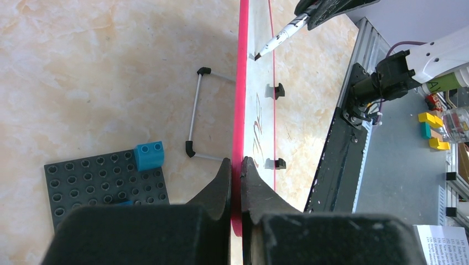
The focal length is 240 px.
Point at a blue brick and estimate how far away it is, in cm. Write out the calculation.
Location: (149, 151)
Edges: (135, 158), (163, 153)
Apparent size = √((163 - 135)² + (158 - 153)²) = 28 px
True size ≈ 3.5 cm
Depth = focal length × true size / apparent size = 240 × 3.5 / 28 = 30.0 cm
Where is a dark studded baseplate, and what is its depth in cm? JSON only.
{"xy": [100, 179], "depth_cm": 29.2}
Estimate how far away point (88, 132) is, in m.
0.306
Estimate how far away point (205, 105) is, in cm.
40.0
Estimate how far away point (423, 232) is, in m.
0.602
